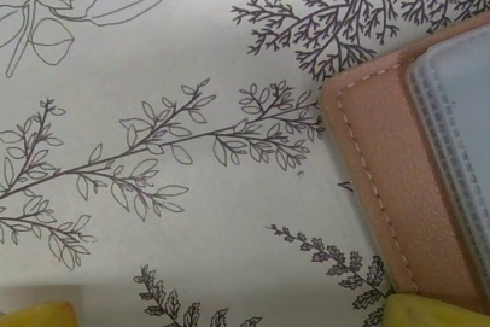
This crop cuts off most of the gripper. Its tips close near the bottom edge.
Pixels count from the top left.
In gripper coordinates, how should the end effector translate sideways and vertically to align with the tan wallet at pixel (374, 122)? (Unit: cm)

Right by 2.7 centimetres and up by 3.8 centimetres

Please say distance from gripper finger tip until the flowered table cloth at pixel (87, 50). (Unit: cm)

Around 6.3 centimetres

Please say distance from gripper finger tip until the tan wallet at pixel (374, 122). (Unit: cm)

Around 4.8 centimetres

